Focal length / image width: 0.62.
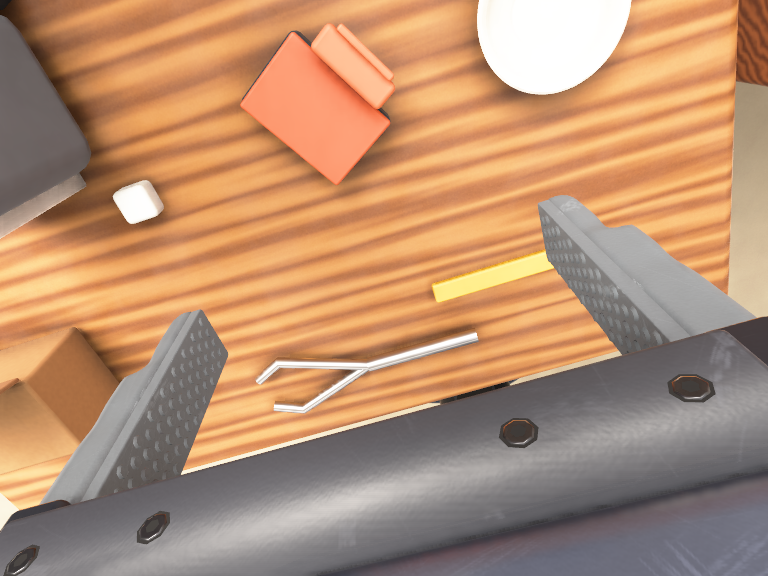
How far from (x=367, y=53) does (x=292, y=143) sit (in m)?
0.091

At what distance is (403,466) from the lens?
0.199 ft

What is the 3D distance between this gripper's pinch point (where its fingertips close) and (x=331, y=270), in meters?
0.322

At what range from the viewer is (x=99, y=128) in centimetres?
40.1

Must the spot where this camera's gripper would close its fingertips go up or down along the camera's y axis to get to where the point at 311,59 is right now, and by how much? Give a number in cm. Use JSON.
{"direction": "up", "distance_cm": 16.6}

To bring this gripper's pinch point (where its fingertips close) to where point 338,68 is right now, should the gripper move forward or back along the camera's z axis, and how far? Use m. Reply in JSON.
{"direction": "forward", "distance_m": 0.184}

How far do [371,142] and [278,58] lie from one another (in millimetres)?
90

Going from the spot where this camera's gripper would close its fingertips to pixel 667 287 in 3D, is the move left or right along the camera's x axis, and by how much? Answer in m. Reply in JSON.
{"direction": "right", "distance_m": 0.058}

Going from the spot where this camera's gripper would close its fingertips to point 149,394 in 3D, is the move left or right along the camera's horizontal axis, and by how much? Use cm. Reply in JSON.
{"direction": "left", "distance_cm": 5.5}

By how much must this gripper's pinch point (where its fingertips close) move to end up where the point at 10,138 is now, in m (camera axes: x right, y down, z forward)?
(-0.230, -0.092, 0.146)

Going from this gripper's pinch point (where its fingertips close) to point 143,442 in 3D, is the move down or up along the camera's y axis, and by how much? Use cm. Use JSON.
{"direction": "down", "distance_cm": 3.7}

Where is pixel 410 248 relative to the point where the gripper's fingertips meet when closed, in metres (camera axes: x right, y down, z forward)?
(0.030, -0.037, 0.311)

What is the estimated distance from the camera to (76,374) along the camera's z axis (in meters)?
0.472

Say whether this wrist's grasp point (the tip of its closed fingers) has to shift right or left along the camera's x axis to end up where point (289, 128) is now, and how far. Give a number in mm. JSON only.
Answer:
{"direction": "left", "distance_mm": 70}

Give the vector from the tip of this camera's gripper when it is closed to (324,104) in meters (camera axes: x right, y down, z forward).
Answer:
(-0.042, -0.139, 0.212)

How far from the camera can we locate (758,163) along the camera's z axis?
1.275m

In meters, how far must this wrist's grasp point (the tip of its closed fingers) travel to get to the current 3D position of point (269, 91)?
0.266

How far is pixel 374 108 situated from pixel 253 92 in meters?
0.092

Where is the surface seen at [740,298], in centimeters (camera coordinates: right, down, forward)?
(109.4, 3.2, 148.0)

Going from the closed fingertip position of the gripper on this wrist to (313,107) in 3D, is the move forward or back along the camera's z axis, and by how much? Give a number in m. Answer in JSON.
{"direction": "forward", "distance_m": 0.213}
